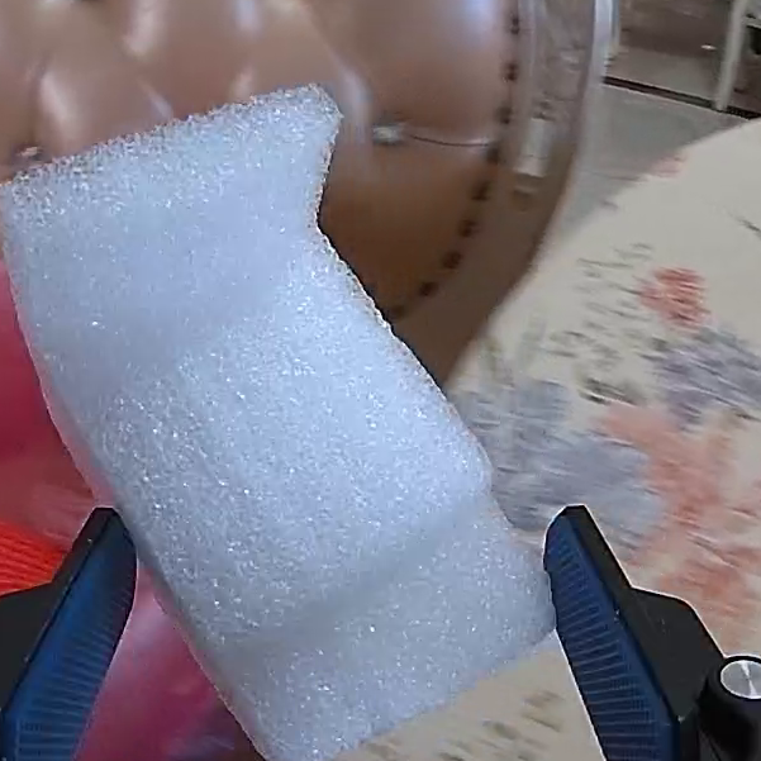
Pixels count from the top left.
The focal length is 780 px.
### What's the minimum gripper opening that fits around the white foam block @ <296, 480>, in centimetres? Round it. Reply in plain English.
A gripper closing on the white foam block @ <296, 480> needs an opening of about 5 cm.

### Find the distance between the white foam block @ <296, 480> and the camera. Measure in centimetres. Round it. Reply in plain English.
Looking through the camera, the white foam block @ <296, 480> is about 10 cm away.

